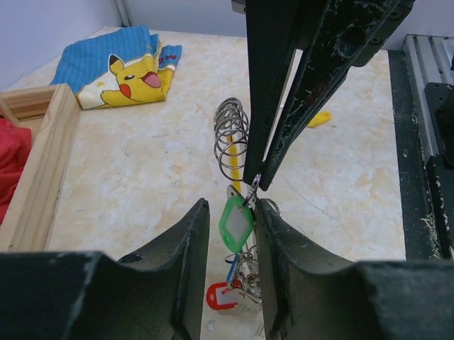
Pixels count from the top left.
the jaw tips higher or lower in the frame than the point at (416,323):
Higher.
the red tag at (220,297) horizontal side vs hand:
Left.
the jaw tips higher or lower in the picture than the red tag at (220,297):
Higher.
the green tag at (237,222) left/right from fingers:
Right 0.1 inches.
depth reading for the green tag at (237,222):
5.9 inches.
